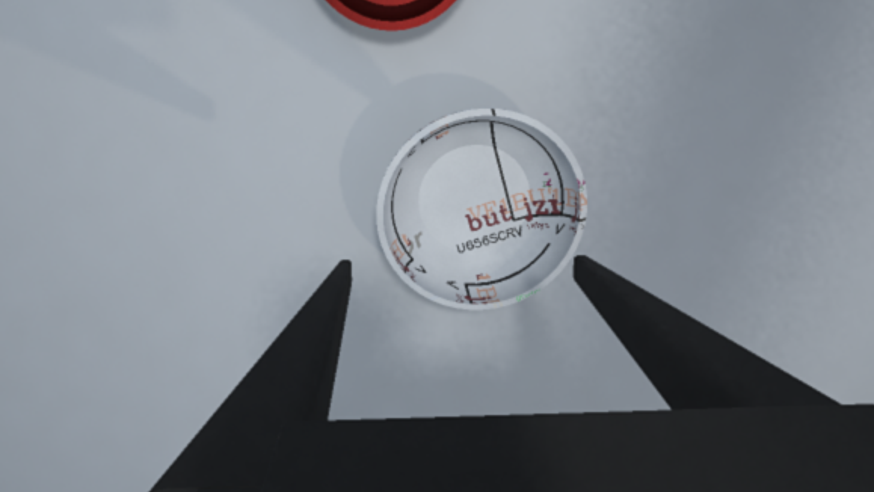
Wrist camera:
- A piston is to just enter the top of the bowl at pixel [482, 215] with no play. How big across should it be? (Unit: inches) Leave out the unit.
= 3.7
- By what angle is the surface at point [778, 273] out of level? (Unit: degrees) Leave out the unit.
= 0
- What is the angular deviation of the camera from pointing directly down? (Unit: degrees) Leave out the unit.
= 23
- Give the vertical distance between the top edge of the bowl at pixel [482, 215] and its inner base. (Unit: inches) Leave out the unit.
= 1.0
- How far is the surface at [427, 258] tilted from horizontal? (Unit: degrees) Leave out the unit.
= 42
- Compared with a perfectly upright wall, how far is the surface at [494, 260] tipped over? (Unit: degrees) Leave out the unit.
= 55
